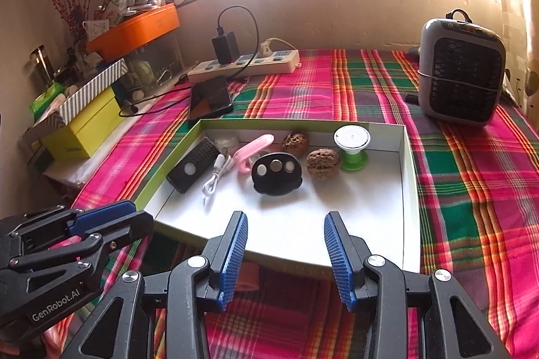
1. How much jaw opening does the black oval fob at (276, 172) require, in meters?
I'd put it at 0.046 meters.
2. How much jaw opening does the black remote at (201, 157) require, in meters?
I'd put it at 0.027 meters.
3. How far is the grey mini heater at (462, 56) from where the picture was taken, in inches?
Around 7.0 inches.
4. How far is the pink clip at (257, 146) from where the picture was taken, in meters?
Approximately 0.232 meters.
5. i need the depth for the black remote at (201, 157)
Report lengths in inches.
Approximately 9.5 inches.
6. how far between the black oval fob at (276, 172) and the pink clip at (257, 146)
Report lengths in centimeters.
Estimated: 3.8 centimeters.
